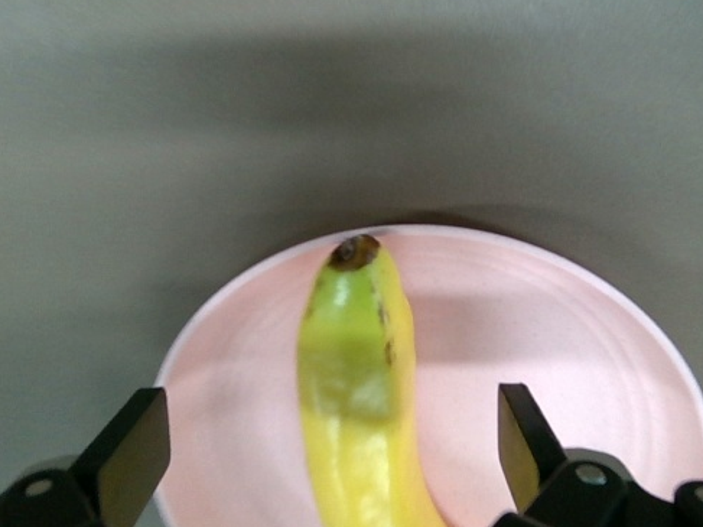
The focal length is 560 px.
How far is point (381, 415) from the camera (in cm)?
17.8
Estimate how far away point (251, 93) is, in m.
0.19
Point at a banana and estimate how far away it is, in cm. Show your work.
Position in the image: (360, 420)
Edges: (299, 404), (414, 383)
Size in pixels = √((414 − 299)² + (404 − 383)²) = 117 px
Physical size ≈ 3.8 cm
Distance from the camera = focal length × physical size / size in pixels = 560 × 3.8 / 117 = 18.2 cm
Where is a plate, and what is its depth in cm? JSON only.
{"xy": [599, 350], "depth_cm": 19.7}
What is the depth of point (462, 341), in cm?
20.5
